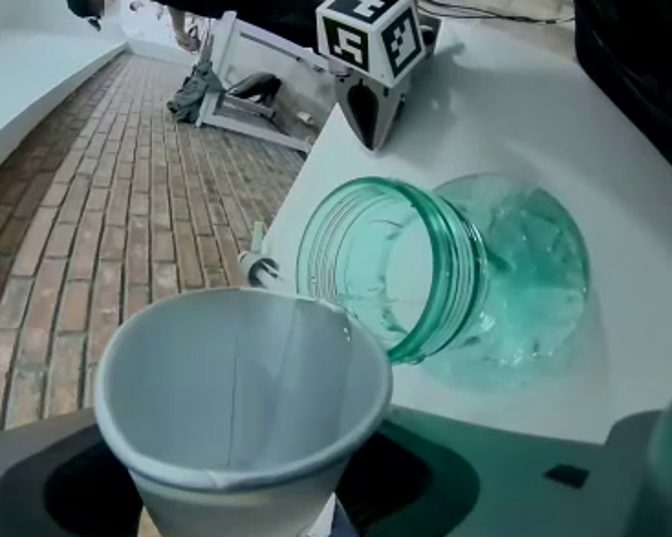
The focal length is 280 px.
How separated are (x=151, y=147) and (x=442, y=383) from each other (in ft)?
3.840

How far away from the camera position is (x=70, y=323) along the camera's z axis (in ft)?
1.042

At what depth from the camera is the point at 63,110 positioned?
715 mm

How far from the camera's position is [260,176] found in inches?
45.61

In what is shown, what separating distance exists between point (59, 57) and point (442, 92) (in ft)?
6.717

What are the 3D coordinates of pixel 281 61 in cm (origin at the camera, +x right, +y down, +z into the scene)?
(-37.9, -194.8, 222.7)

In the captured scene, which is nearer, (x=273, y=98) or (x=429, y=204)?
(x=429, y=204)

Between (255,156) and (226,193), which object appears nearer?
(226,193)

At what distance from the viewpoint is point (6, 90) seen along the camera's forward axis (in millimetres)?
389

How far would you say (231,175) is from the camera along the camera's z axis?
3.356ft

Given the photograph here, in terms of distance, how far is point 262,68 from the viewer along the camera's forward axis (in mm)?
2532

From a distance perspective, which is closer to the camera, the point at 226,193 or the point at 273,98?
the point at 226,193

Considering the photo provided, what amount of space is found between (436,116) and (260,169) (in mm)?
1041

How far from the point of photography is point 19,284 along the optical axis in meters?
0.281

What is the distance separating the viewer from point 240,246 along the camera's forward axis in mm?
733

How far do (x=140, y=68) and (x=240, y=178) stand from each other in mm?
2202

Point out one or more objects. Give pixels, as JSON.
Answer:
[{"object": "clear green bottle", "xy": [444, 279]}, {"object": "white paper cup", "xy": [235, 426]}]

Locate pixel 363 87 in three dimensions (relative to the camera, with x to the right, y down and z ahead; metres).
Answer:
(0.047, -0.222, 0.322)
